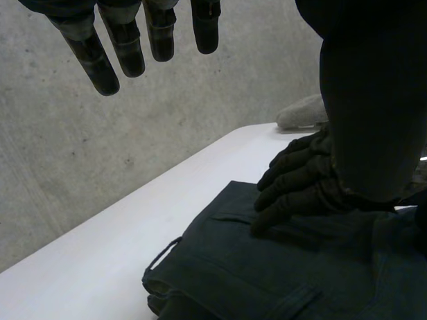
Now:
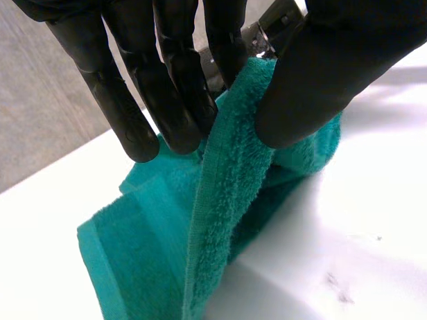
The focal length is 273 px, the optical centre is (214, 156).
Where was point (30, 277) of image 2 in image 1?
out of view
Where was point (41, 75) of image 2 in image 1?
[11, 163]
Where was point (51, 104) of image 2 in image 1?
[19, 195]
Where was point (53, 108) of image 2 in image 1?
[21, 199]
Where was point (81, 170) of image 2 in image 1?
[44, 283]
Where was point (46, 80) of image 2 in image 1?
[17, 168]
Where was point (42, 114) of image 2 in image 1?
[6, 207]
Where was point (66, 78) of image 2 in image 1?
[41, 165]
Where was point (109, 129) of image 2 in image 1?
[87, 219]
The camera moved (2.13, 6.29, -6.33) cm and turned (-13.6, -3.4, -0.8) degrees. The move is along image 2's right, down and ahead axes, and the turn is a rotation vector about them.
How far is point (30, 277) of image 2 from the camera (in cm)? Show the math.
Same point in image 1: out of view, so can't triangulate
Estimated depth: about 30.4 cm
